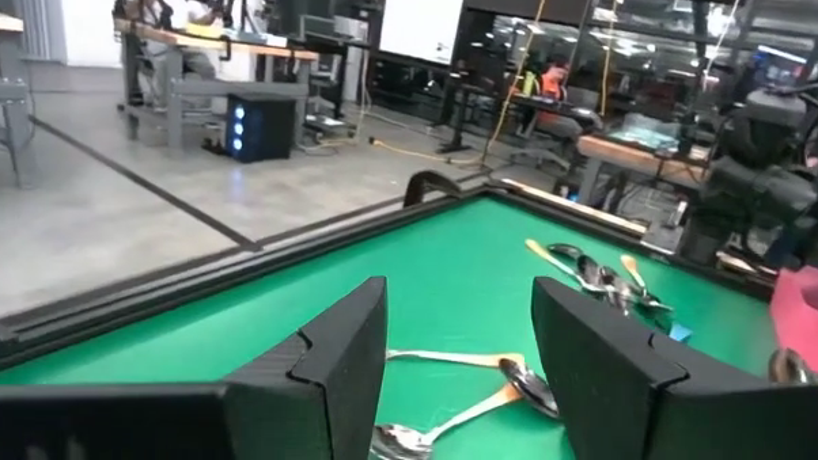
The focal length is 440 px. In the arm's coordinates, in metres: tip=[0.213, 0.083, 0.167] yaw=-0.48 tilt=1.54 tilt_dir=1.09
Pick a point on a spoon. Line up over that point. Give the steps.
Spoon: pixel (531, 386)
Spot straight below the gripper: below the image
Offset right in the image ≈ 0.104 m
Offset up in the image ≈ 0.164 m
Image right, in the arm's axes = (cos(yaw), sin(yaw)) = (cos(-0.48), sin(-0.48)) = (0.887, -0.462)
Image up, in the arm's axes = (-sin(yaw), cos(yaw)) = (0.462, 0.887)
Move = offset right × image right + offset up × image up = 0.104 × (0.887, -0.462) + 0.164 × (0.462, 0.887) = (0.168, 0.097) m
New position = tip + move = (0.213, 0.083) + (0.168, 0.097) = (0.381, 0.180) m
Distance to move = √(0.168² + 0.097²) = 0.194 m
Lined up before moving (within 0.02 m)? 0.194 ≥ 0.02, so no
